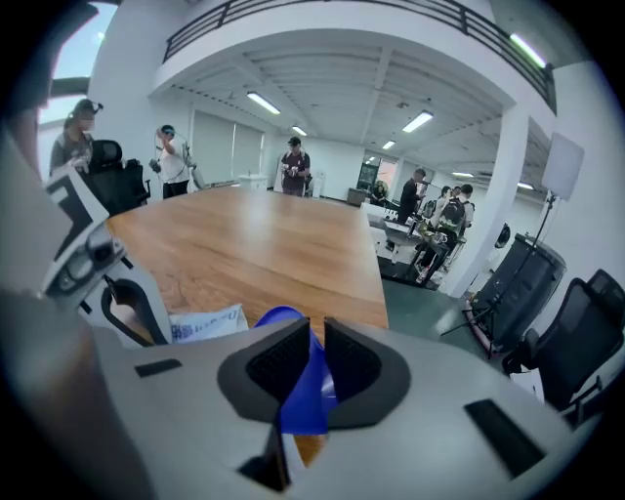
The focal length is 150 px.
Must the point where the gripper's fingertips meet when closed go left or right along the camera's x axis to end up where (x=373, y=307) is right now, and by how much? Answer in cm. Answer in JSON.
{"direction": "right", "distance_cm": 10.9}

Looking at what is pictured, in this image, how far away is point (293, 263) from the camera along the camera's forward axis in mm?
301

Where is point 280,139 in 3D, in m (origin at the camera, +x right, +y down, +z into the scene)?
(-1.435, -4.666, 5.619)

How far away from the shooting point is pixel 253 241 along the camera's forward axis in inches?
13.70

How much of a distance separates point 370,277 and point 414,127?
3581 mm

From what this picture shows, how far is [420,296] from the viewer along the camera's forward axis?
1371 mm

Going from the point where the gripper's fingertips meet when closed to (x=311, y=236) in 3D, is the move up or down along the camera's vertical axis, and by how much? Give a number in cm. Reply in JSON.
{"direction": "up", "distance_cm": 7.7}

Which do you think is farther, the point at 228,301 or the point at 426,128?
the point at 426,128

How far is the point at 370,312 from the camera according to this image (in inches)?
8.53

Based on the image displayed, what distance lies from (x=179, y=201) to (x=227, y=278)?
64.8 centimetres

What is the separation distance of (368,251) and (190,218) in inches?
22.78

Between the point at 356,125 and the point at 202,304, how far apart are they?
514.7 centimetres

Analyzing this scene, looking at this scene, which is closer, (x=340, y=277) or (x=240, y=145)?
(x=340, y=277)

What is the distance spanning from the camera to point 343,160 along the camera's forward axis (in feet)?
18.011

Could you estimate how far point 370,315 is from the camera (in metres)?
0.212

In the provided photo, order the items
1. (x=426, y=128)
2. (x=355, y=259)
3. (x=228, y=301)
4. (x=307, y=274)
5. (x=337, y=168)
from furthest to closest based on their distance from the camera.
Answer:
(x=337, y=168) > (x=426, y=128) > (x=355, y=259) > (x=307, y=274) > (x=228, y=301)

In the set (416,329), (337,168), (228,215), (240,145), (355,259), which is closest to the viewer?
(355,259)

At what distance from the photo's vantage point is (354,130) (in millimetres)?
3968

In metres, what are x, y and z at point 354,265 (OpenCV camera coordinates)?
(0.096, 0.047, 0.330)

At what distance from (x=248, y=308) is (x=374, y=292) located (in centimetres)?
21.9

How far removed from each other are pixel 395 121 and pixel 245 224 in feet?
13.979

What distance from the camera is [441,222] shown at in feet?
6.299

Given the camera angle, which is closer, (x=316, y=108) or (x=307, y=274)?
(x=307, y=274)

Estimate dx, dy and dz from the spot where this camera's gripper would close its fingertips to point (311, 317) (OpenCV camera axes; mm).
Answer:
(4, 51, 91)

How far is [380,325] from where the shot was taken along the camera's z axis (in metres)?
0.197

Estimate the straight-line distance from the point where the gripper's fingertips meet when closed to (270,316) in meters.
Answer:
0.052

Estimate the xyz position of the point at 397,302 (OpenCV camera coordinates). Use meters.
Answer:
(0.825, 0.560, 1.273)
